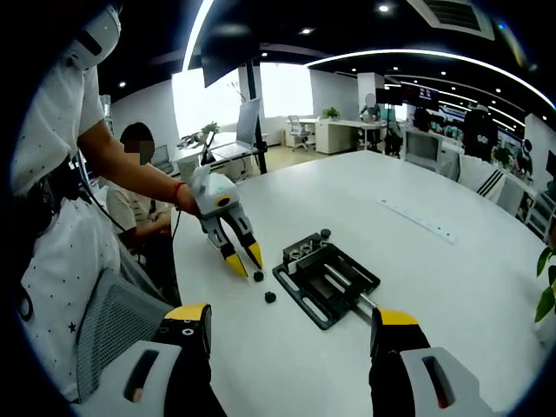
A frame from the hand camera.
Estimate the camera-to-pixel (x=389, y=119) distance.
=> 291.4cm
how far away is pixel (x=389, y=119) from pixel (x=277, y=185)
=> 364.3cm
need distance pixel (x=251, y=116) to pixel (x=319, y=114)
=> 494.8cm
